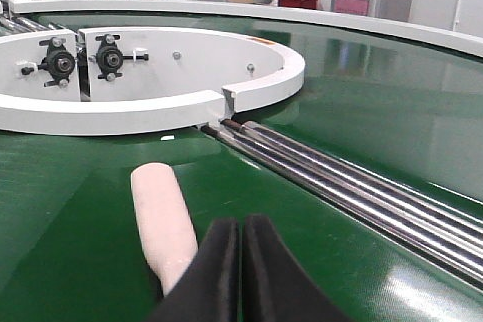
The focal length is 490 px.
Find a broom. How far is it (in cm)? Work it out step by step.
Location: (162, 220)
Endpoints: (139, 233), (190, 221)
Size in pixels = √((190 - 139)² + (233 - 221)²) = 52 px
Actual size ≈ 3.7 cm
Distance from the camera = focal length × actual size / size in pixels = 490 × 3.7 / 52 = 34.9 cm
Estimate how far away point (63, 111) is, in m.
0.614
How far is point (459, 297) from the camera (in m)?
0.378
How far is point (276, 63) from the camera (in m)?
0.971
